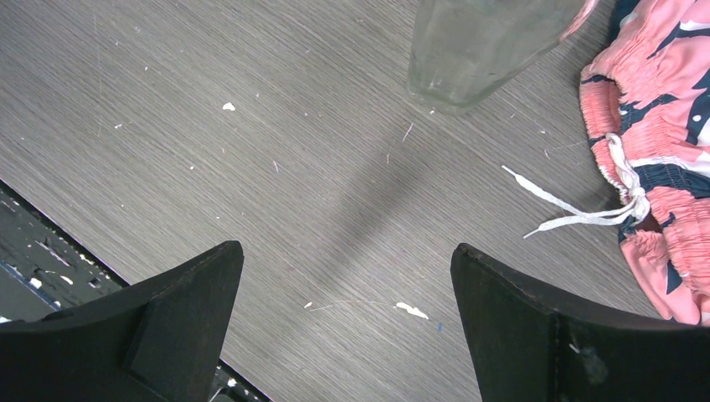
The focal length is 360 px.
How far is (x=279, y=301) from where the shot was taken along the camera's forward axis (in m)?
0.323

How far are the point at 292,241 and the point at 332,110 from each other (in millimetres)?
117

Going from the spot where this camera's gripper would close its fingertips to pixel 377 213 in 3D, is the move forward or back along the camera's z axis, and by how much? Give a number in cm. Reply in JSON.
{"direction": "forward", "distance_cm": 15.5}

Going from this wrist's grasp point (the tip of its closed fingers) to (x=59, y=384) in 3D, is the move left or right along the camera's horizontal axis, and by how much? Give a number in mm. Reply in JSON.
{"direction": "left", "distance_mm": 45}

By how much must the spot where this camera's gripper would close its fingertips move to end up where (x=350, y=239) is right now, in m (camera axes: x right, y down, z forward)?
(0.003, 0.011, 0.160)

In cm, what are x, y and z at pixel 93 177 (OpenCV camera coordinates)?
(-23.7, -2.5, 33.1)

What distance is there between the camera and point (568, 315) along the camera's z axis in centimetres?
7.3

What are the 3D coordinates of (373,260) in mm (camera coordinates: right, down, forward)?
(20, 46, 309)

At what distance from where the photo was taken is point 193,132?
316 mm

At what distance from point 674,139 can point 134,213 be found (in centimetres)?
43.6

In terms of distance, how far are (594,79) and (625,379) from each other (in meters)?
0.261

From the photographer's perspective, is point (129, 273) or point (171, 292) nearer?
point (171, 292)

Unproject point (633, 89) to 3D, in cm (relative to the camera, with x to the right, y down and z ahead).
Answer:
(18.0, -7.4, 22.8)

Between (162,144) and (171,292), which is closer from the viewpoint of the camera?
(171,292)

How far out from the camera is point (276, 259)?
0.319 m

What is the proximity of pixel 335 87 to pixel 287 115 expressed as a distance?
4.6 cm

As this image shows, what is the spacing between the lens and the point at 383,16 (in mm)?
288

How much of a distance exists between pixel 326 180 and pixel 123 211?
192 millimetres

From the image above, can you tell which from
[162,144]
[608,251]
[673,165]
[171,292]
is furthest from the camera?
[162,144]

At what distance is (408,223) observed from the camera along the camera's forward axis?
30.2 centimetres

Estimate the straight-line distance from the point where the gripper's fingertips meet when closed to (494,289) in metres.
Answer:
0.064

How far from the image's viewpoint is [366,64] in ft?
0.961

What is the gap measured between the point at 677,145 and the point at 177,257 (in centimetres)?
40.5

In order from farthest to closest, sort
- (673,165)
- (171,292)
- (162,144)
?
(162,144) → (673,165) → (171,292)

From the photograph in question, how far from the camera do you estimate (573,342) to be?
6.8 centimetres

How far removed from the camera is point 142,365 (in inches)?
3.14

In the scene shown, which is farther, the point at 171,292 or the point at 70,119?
the point at 70,119
